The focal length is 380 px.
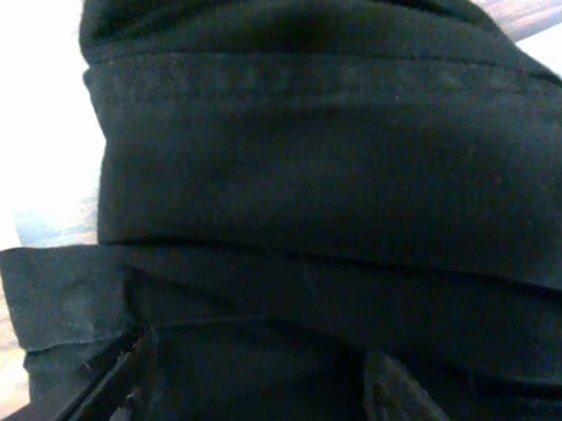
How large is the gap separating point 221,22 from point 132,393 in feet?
0.31

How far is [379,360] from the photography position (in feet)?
0.28

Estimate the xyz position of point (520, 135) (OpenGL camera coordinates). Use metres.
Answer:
(0.055, 0.017, -0.091)

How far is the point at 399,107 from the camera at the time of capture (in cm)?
9.4

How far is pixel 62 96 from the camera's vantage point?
14.2 cm

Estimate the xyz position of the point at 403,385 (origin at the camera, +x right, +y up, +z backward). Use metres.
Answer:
(0.022, -0.032, -0.072)

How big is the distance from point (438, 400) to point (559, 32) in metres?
0.10

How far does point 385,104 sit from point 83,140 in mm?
112

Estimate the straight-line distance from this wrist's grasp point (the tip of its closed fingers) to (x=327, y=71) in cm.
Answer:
7.2

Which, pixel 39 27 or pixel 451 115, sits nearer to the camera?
pixel 451 115

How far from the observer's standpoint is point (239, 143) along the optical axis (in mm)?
100

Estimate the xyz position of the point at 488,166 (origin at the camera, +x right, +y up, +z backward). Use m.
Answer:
(0.047, 0.010, -0.091)

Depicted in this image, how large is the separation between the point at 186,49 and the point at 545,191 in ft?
0.31

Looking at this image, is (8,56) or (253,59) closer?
(253,59)

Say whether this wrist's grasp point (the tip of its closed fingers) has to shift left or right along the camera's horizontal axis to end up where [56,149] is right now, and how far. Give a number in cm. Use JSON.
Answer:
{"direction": "left", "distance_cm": 8.1}

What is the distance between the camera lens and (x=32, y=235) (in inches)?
5.83

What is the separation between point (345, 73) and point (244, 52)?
0.03 m

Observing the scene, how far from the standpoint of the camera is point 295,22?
0.10 metres

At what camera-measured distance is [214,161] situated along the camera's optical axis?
0.332 ft

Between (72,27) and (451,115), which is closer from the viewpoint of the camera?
(451,115)

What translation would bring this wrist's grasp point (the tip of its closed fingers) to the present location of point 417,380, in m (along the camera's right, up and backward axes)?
(0.032, 0.004, 0.026)

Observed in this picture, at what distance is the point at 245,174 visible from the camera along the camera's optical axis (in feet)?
0.33

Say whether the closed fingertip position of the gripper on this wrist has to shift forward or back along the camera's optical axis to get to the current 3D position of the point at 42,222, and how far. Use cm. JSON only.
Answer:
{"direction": "forward", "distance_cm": 5.2}

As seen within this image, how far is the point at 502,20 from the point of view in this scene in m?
0.11

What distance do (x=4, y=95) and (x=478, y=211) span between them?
17.6cm
